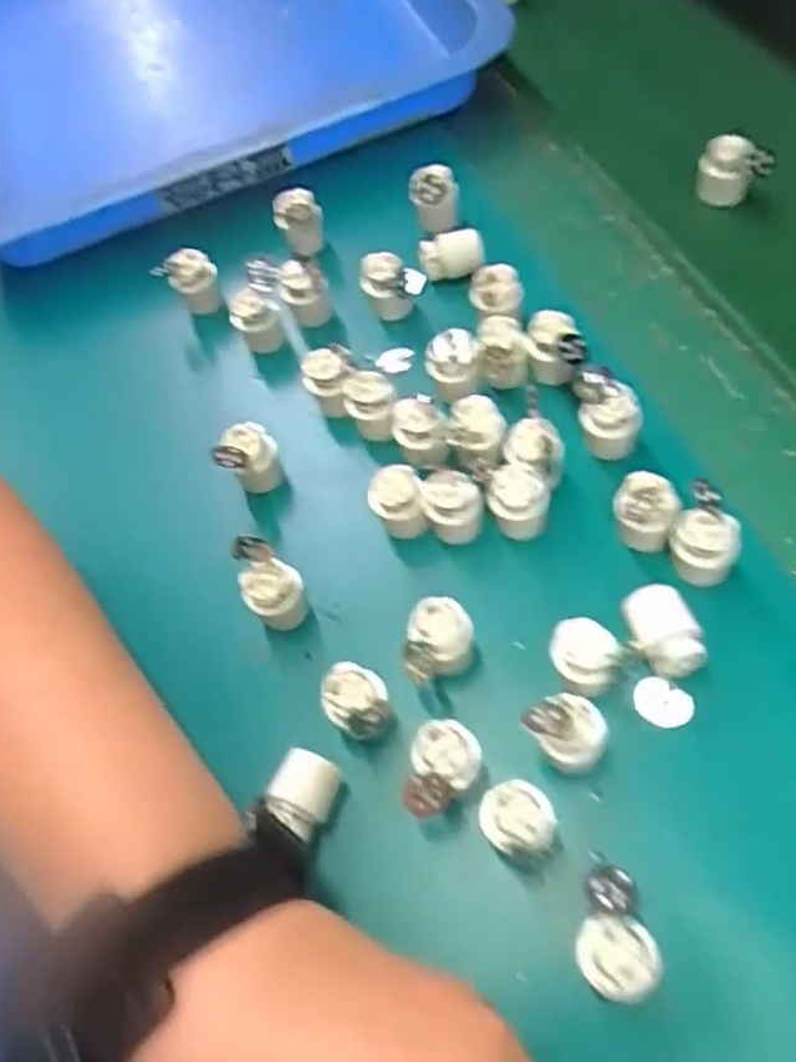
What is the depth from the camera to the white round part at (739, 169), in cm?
41.9
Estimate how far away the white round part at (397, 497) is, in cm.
33.2
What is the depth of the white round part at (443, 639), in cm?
29.6
